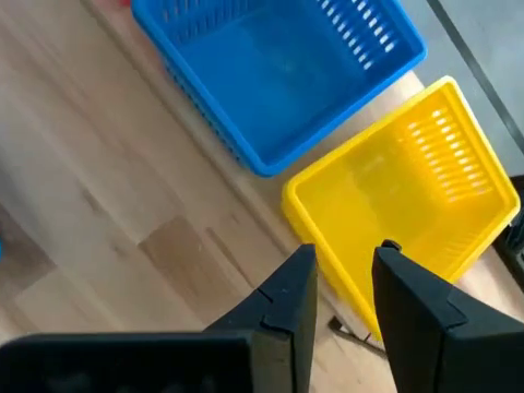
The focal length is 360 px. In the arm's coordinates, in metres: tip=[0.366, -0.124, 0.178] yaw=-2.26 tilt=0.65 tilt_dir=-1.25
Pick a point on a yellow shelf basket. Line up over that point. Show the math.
Yellow shelf basket: at (405, 207)
Spot straight below the gripper: (238, 259)
Offset right in the picture: about 0.135 m
Offset up in the picture: about 0.044 m
Picture right, in the arm's axes = (cos(yaw), sin(yaw)) = (cos(-2.26), sin(-2.26)) = (-0.636, -0.772)
Picture up, in the arm's axes = (-sin(yaw), cos(yaw)) = (0.772, -0.636)
Move = offset right * picture right + offset up * picture up = 0.135 * (-0.636, -0.772) + 0.044 * (0.772, -0.636) = (-0.052, -0.132) m
Target = tip + move = (0.366, -0.124) + (-0.052, -0.132) = (0.314, -0.256) m
Distance to move = sqrt((-0.052)^2 + (-0.132)^2) = 0.142 m
Lined up already (within 0.02 m)? 0.142 >= 0.02, so no
